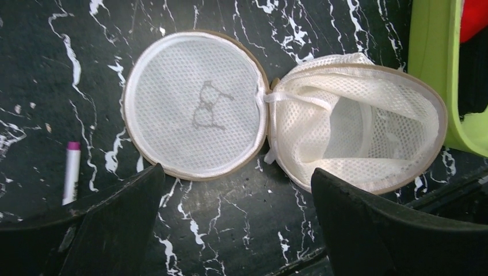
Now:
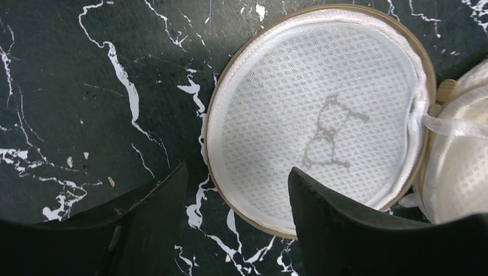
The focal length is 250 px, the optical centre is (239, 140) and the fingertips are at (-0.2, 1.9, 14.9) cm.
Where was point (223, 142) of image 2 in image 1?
[136, 104]
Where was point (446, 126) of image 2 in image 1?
[272, 96]
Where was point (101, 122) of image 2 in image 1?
[50, 83]
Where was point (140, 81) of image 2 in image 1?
[83, 60]
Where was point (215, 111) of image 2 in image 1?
[131, 83]
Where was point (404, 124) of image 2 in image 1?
[255, 103]
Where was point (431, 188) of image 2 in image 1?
[273, 138]
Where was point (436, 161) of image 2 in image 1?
[273, 120]
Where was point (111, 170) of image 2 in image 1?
[50, 118]
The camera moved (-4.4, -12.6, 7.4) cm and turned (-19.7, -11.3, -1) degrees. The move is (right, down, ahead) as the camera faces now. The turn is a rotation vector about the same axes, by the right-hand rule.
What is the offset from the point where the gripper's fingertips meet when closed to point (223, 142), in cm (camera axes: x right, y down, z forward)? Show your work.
In image 1: (136, 104)
Lens distortion: small
With the camera's turn undone = (136, 104) rotated by (19.7, 11.3, 1) degrees = (183, 11)
Disparity in y = 11 - 142 = -131 px
Pixels from centre = 11 - 140 = -129 px
Depth = (focal length * move down - pixels from centre * move ahead) / disparity = (250 * (-12.6) - (-129) * 7.4) / (-131) = (-3150 - (-954.6)) / (-131) = -2195.4 / (-131) = 16.8 cm
Right of the camera = (x - centre x) * depth / focal length = (223 - 239) * 16.8 / 250 = -1.1 cm
Down from the camera = (y - centre y) * depth / focal length = (142 - 140) * 16.8 / 250 = 0.1 cm
Offset = (right, down, depth) - fingertips = (-1.1, 0.1, 16.8) - (-0.2, 1.9, 14.9) = (-0.9, -1.8, 1.9) cm
Would closing now pinch that exact spot? no
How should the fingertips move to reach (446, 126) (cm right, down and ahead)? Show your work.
In image 1: (272, 96)
Lens distortion: small
With the camera's turn undone = (272, 96) rotated by (19.7, 11.3, 1) degrees = (335, -7)
Disparity in y = -7 - 126 = -133 px
Pixels from centre = -7 - 140 = -147 px
Depth = (focal length * move down - pixels from centre * move ahead) / disparity = (250 * (-12.6) - (-147) * 7.4) / (-133) = (-3150 - (-1087.8)) / (-133) = -2062.2 / (-133) = 15.5 cm
Right of the camera: about 13.1 cm
Down from the camera: about -0.9 cm
Offset = (right, down, depth) - fingertips = (13.1, -0.9, 15.5) - (-0.2, 1.9, 14.9) = (13.3, -2.8, 0.6) cm
Would closing now pinch that exact spot? no
